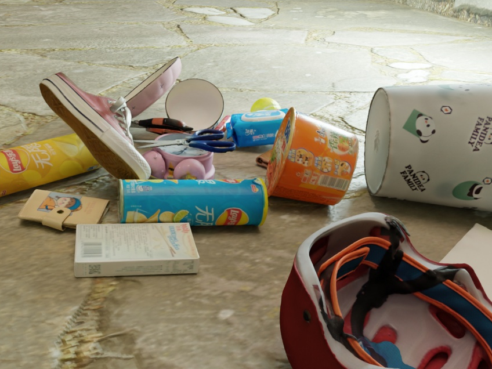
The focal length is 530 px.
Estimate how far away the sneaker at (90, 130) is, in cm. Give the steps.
Opposite edges: (56, 74), (148, 178)
Physical size across the view ≈ 21.8 cm
Size in pixels = √((148 - 56)² + (178 - 74)²) = 139 px
Depth = focal length × physical size / size in pixels = 530 × 21.8 / 139 = 83.1 cm
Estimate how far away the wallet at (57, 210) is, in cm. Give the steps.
Opposite edges: (23, 205), (102, 217)
Physical size across the view ≈ 11.4 cm
Size in pixels = √((102 - 23)² + (217 - 205)²) = 80 px
Depth = focal length × physical size / size in pixels = 530 × 11.4 / 80 = 75.5 cm
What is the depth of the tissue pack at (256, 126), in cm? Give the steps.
Opposite edges: (225, 125), (283, 119)
Physical size across the view ≈ 11.4 cm
Size in pixels = √((283 - 225)² + (125 - 119)²) = 58 px
Depth = focal length × physical size / size in pixels = 530 × 11.4 / 58 = 104.2 cm
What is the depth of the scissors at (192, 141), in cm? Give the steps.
Opposite edges: (135, 141), (236, 147)
Physical size across the view ≈ 16.6 cm
Size in pixels = √((236 - 135)² + (147 - 141)²) = 101 px
Depth = focal length × physical size / size in pixels = 530 × 16.6 / 101 = 87.1 cm
